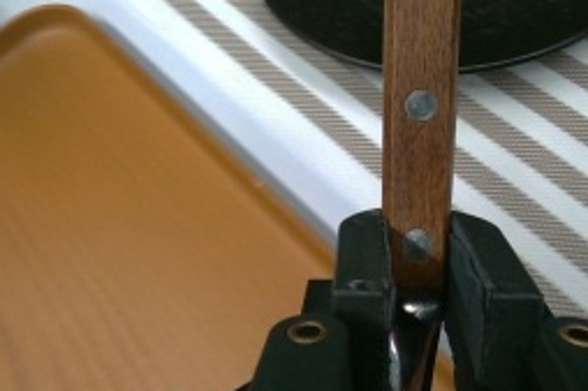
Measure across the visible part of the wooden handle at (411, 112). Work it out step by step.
True size ≈ 1.1 cm
Edge pixels: (385, 111), (454, 114)
Apparent size = √((454 - 385)² + (114 - 111)²) = 69 px
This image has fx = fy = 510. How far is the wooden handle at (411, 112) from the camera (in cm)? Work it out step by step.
Distance from the camera = focal length × true size / apparent size = 510 × 1.1 / 69 = 8.1 cm
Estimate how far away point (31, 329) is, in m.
0.218
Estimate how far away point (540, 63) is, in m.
0.232
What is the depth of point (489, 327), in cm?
7.1
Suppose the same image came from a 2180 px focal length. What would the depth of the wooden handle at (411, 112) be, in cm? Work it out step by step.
Distance from the camera = focal length × true size / apparent size = 2180 × 1.1 / 69 = 34.8 cm
